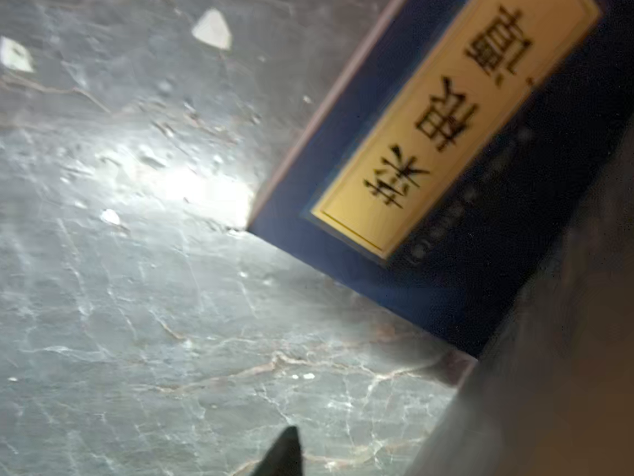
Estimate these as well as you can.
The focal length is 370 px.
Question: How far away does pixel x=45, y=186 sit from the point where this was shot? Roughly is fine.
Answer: 12 centimetres.

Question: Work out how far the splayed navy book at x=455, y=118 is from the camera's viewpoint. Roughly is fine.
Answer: 10 centimetres.

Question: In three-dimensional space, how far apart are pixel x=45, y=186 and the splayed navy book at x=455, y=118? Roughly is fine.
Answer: 12 centimetres.

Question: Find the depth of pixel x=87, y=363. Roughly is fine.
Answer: 16 centimetres.

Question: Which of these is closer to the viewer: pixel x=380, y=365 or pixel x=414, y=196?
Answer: Pixel x=414, y=196.

